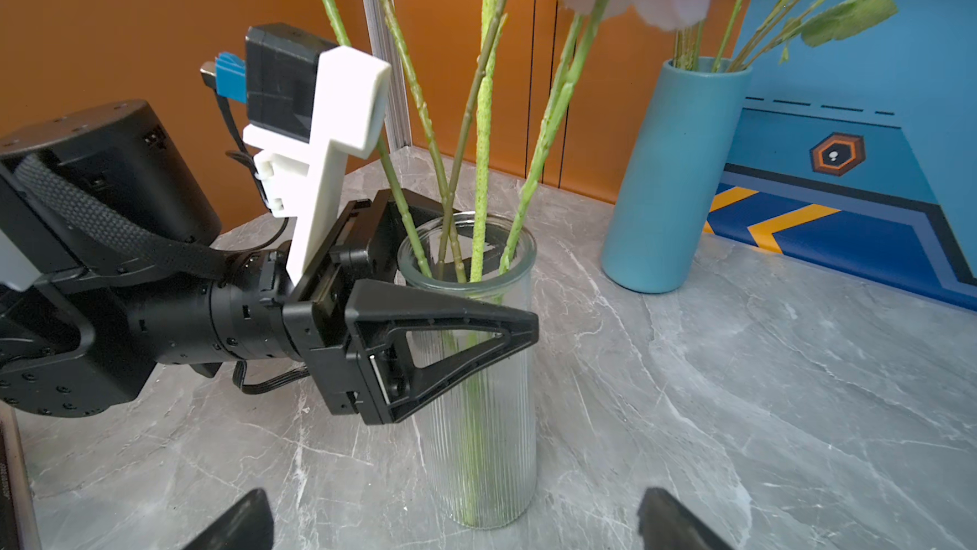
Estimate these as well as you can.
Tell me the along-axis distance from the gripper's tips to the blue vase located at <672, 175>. 30.1 centimetres more.
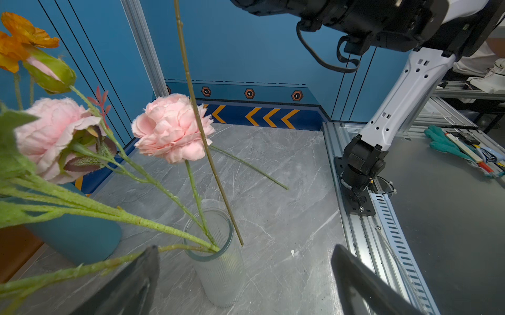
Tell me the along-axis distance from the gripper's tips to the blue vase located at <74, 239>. 17.5 centimetres more.
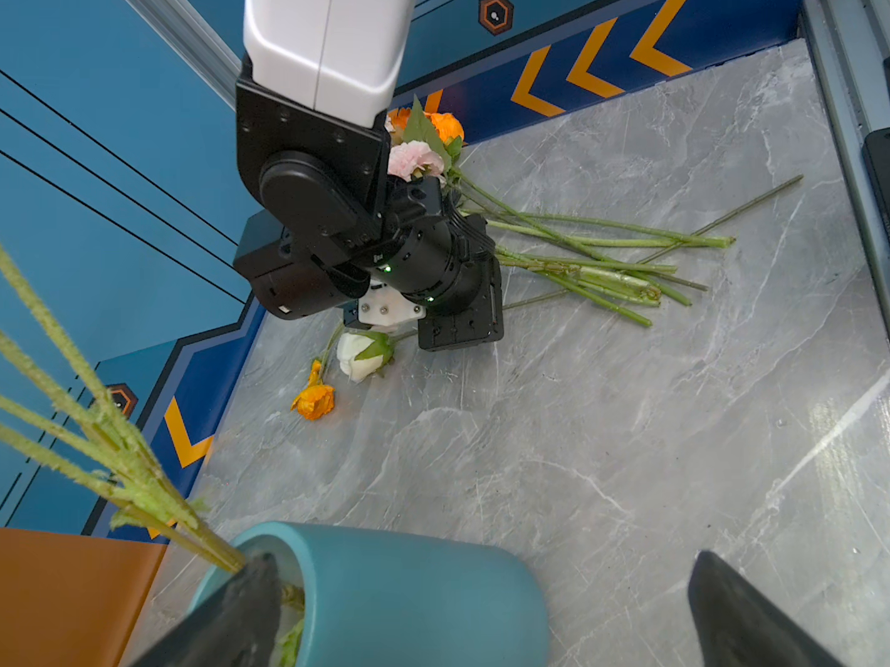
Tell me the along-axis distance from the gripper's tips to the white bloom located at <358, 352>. 33.6 centimetres more.
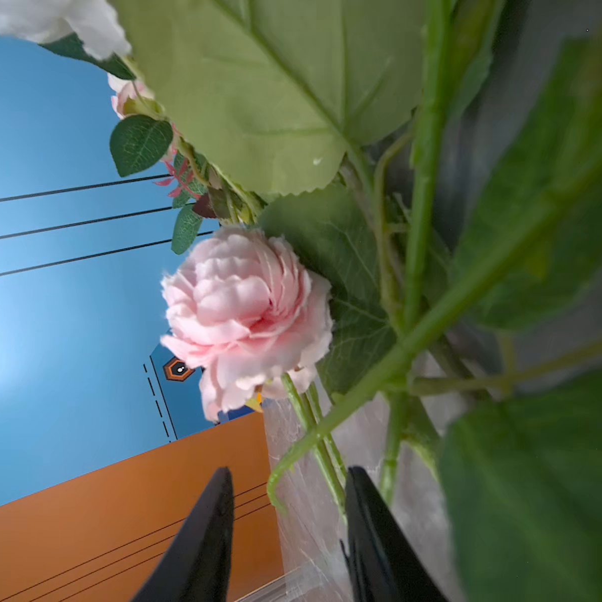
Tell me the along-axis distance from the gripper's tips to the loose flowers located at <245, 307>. 3.4 centimetres more.
